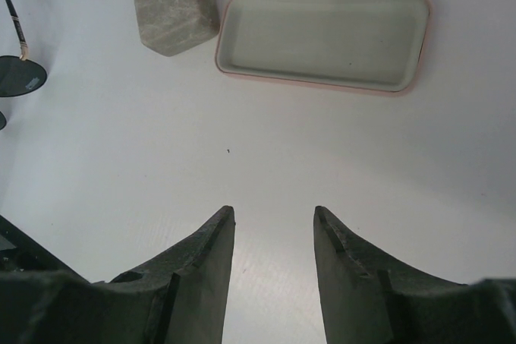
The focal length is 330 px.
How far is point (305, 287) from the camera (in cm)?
25.3
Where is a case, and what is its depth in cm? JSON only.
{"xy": [327, 39], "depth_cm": 25.0}
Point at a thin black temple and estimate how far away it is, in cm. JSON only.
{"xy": [16, 22], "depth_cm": 35.5}
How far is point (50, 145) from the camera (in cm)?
37.8
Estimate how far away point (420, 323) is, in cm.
4.7
